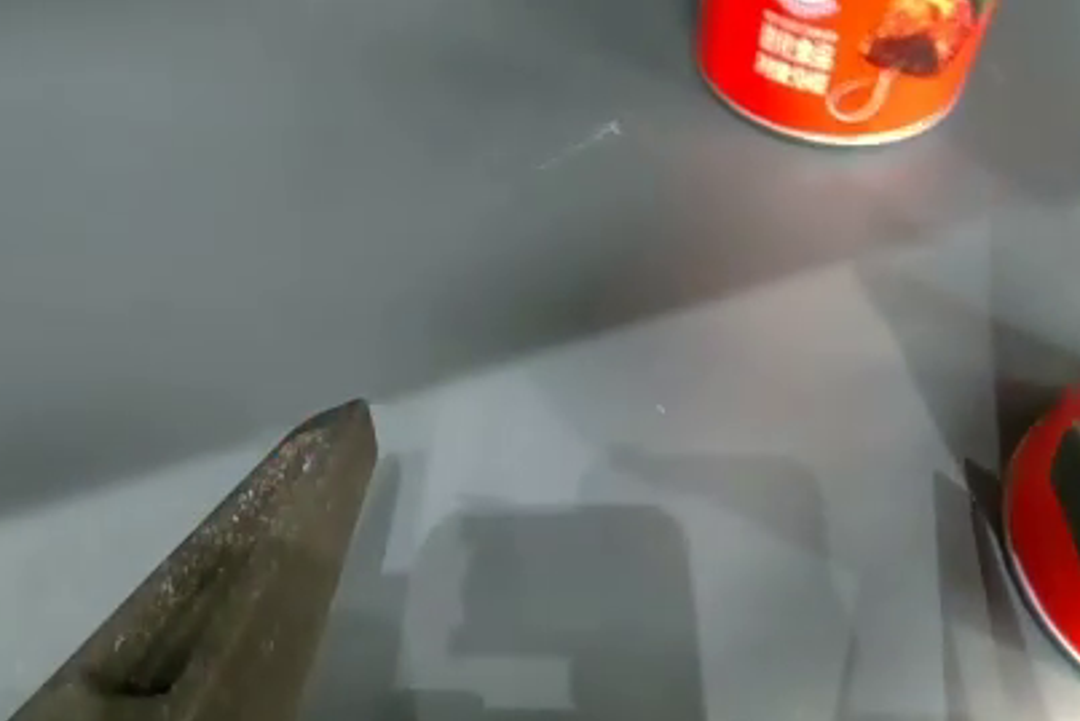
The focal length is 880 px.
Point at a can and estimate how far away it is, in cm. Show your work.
Position in the image: (842, 68)
Opposite edges: (703, 71), (968, 71)
Size in pixels = 968 - 703 = 265 px
Physical size ~ 6.1 cm
Distance = focal length * physical size / size in pixels = 880 * 6.1 / 265 = 20.3 cm
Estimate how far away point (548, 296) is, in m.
0.180
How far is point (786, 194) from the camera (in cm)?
19.7
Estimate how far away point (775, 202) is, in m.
0.196
